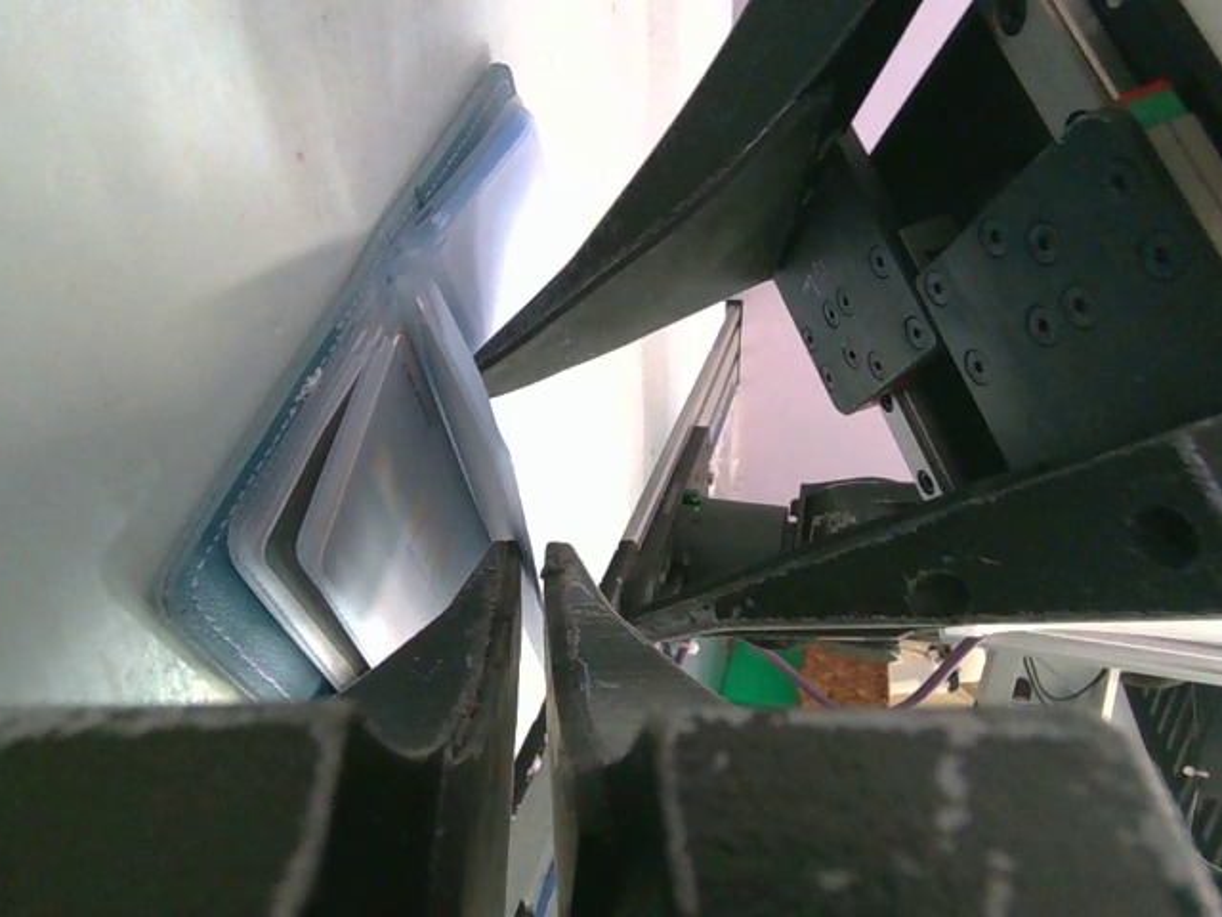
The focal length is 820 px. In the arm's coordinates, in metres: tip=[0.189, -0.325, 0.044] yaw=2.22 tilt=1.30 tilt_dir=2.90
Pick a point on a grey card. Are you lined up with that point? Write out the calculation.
Grey card: at (394, 505)
Going straight down, the gripper lands at: (530, 559)
Offset right in the picture ≈ 0.005 m, after correcting for the viewing angle (in raw pixels, the point is left of the landing spot)
Offset up in the picture ≈ 0.005 m
Picture right, in the arm's axes = (cos(yaw), sin(yaw)) = (cos(2.22), sin(2.22)) = (-0.605, 0.797)
Picture up, in the arm's axes = (-sin(yaw), cos(yaw)) = (-0.797, -0.605)
Move = offset right × picture right + offset up × picture up = 0.005 × (-0.605, 0.797) + 0.005 × (-0.797, -0.605) = (-0.007, 0.001) m
Target = tip + move = (0.189, -0.325) + (-0.007, 0.001) = (0.182, -0.324) m
Distance to move = √((-0.007)² + 0.001²) = 0.007 m
Lined up (within 0.02 m)? 0.007 < 0.02, so yes
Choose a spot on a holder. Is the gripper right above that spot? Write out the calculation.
Holder: at (224, 593)
Going straight down, the gripper lands at: (530, 559)
Offset right in the picture ≈ -0.038 m
Offset up in the picture ≈ 0.003 m
Picture right, in the arm's axes = (cos(yaw), sin(yaw)) = (cos(2.22), sin(2.22)) = (-0.605, 0.797)
Picture up, in the arm's axes = (-sin(yaw), cos(yaw)) = (-0.797, -0.605)
Move = offset right × picture right + offset up × picture up = -0.038 × (-0.605, 0.797) + 0.003 × (-0.797, -0.605) = (0.021, -0.032) m
Target = tip + move = (0.189, -0.325) + (0.021, -0.032) = (0.210, -0.357) m
Distance to move = √(0.021² + (-0.032)²) = 0.038 m
Lined up (within 0.02 m)? 0.038 ≥ 0.02, so no
